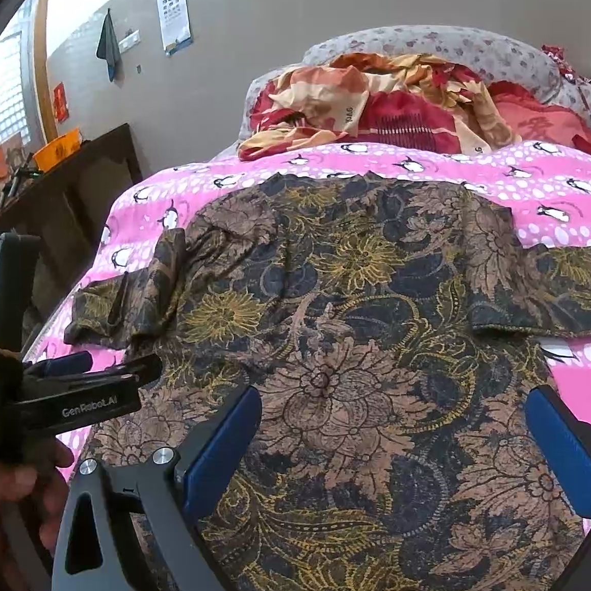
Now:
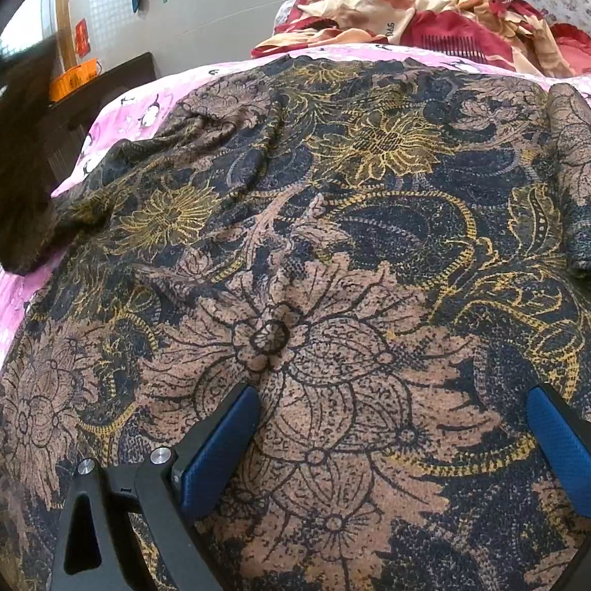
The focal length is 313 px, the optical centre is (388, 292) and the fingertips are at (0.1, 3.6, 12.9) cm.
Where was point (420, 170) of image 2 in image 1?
[384, 280]
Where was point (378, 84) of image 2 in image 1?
[351, 209]
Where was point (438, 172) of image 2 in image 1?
[395, 280]
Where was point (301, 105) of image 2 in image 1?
[299, 227]
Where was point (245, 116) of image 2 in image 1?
[259, 233]
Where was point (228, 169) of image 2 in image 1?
[259, 280]
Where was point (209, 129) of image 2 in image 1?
[231, 241]
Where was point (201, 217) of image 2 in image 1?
[253, 317]
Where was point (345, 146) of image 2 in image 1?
[336, 263]
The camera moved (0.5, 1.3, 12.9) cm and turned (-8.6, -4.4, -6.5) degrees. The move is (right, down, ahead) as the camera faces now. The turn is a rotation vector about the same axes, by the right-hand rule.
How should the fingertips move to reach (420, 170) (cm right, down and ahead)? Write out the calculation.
Same point in image 1: (384, 280)
Lens distortion: too large to triangulate
Depth ≈ 16.5 cm
Right of the camera ≈ 1.8 cm
Down from the camera ≈ -6.8 cm
From the fingertips = (right, down, depth) - fingertips = (1.8, -6.8, 16.5) - (0.1, 3.6, 12.9) = (1.7, -10.4, 3.6) cm
Between the fingers? no
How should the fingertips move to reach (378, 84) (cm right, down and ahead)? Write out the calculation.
Same point in image 1: (351, 209)
Lens distortion: too large to triangulate
Depth ≈ 20.7 cm
Right of the camera ≈ -0.8 cm
Down from the camera ≈ -16.3 cm
From the fingertips = (right, down, depth) - fingertips = (-0.8, -16.3, 20.7) - (0.1, 3.6, 12.9) = (-0.9, -19.9, 7.8) cm
Between the fingers? no
